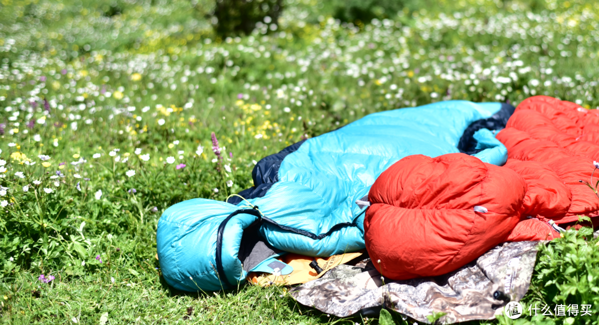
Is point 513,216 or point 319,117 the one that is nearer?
point 513,216

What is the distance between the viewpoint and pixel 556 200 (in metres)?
2.17

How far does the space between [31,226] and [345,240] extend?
199 cm

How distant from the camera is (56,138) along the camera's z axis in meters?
3.57

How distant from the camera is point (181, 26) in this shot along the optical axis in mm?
9141

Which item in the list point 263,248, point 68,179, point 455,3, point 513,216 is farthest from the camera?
point 455,3

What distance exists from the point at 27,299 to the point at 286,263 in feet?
4.89

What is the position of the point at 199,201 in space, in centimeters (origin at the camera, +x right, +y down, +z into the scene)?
(-62, 24, 252)

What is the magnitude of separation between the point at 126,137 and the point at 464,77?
3706 millimetres

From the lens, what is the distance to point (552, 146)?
277cm

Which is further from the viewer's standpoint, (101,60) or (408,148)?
(101,60)

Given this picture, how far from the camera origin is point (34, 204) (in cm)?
268

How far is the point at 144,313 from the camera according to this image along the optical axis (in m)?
2.32

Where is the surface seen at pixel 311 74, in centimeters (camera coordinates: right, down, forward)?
(17, -119, 551)

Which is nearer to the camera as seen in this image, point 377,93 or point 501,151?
point 501,151

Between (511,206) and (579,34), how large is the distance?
18.3 ft

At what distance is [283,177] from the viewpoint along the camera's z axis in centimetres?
263

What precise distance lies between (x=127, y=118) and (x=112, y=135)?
1.22 ft

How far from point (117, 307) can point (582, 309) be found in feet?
7.76

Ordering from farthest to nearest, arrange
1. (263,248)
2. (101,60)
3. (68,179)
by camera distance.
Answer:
(101,60) > (68,179) > (263,248)

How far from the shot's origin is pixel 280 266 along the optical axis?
2391 mm

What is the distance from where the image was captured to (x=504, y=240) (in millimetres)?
2115

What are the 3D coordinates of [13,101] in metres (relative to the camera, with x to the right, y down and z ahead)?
(-3.05, -0.65, 4.36)
